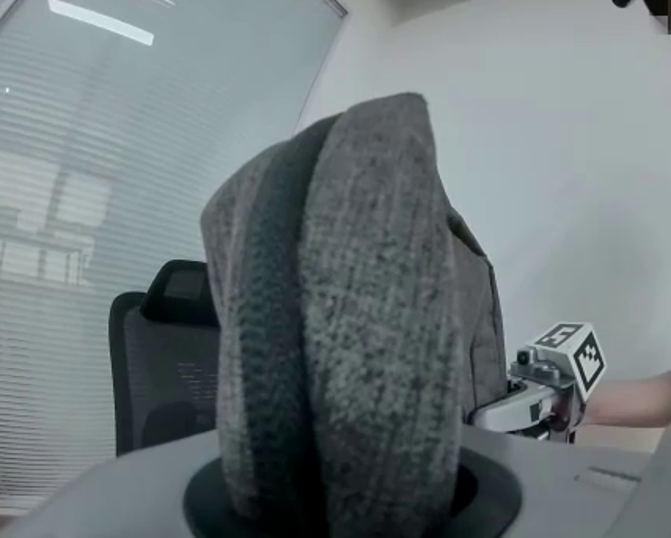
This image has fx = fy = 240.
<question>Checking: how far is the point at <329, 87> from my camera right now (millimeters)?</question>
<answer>Estimated at 927 mm.</answer>
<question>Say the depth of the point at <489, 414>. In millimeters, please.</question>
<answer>Somewhere near 171 mm.</answer>
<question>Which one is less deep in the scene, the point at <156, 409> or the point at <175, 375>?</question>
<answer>The nearer one is the point at <156, 409>.</answer>
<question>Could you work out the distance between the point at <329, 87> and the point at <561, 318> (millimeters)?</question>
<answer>I'd say 1186 mm.</answer>
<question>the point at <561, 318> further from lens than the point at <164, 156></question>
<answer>No.</answer>
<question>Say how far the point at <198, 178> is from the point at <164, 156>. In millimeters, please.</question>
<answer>approx 121 mm</answer>
